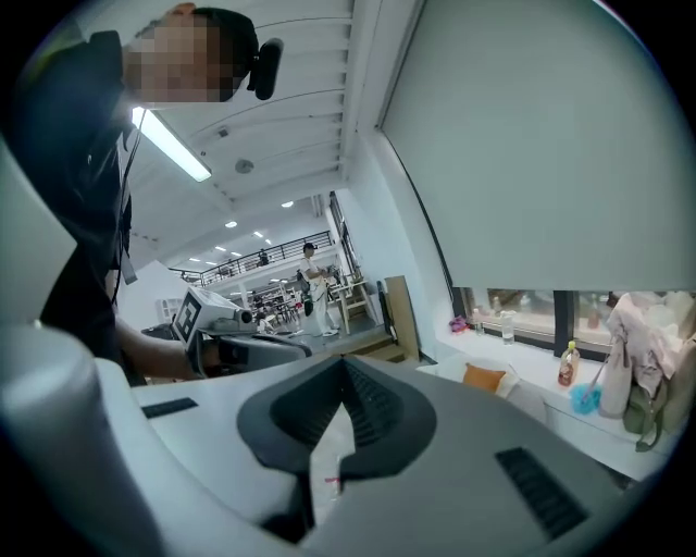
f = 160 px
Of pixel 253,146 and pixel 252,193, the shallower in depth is pixel 253,146.
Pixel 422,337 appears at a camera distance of 1.72 meters.
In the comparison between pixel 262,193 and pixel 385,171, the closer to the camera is pixel 385,171.
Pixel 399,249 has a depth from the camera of 1.69 meters.
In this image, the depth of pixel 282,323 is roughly 3.81 meters.
